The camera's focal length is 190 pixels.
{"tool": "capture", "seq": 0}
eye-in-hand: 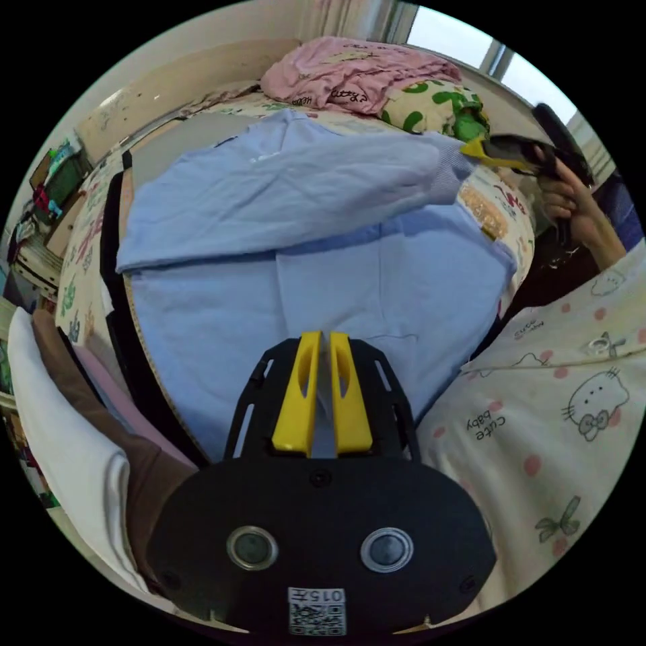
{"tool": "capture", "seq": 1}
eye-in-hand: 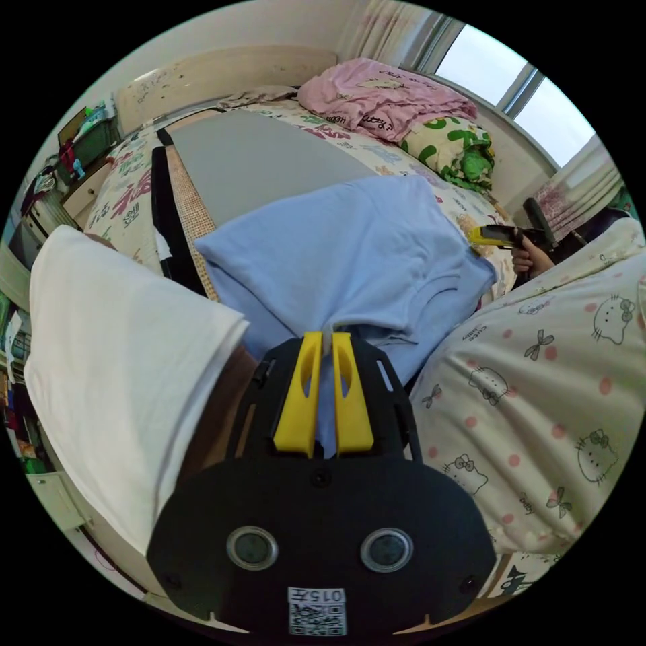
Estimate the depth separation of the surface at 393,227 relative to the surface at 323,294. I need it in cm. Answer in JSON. {"estimate_cm": 8.7}
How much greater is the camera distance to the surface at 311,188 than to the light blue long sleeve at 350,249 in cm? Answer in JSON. {"estimate_cm": 5.1}
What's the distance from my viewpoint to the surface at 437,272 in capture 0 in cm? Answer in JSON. {"estimate_cm": 26.8}
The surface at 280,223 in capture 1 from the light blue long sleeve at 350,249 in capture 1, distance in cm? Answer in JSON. {"estimate_cm": 14.4}
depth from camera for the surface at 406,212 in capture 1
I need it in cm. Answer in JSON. {"estimate_cm": 42.4}
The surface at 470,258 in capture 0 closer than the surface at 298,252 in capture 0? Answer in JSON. {"estimate": false}
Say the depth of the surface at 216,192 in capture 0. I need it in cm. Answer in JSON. {"estimate_cm": 27.0}
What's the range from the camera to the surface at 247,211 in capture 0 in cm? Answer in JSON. {"estimate_cm": 25.0}
